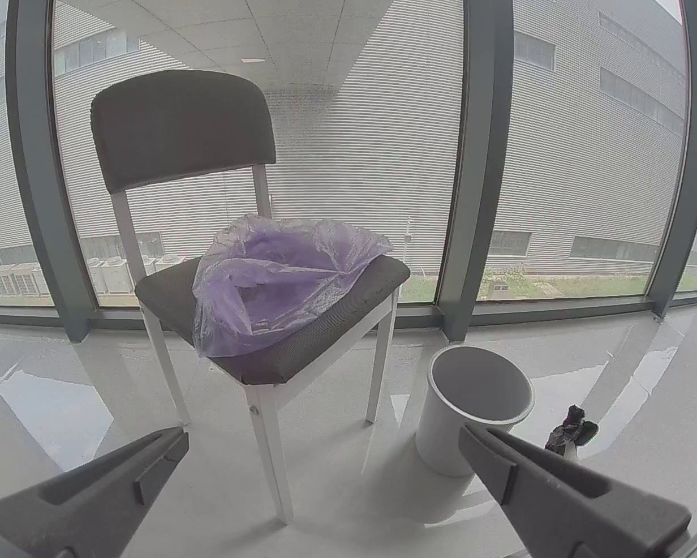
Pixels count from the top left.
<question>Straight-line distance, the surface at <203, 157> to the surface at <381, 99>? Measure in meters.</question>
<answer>0.600 meters.</answer>
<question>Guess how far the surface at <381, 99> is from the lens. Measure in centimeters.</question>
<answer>83.3 centimeters.</answer>
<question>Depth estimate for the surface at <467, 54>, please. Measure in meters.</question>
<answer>0.772 meters.</answer>
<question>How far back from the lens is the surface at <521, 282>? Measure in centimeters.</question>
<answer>117.0 centimeters.</answer>
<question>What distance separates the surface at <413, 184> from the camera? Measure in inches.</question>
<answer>37.9 inches.</answer>
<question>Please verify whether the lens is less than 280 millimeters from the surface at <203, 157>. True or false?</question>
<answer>False.</answer>
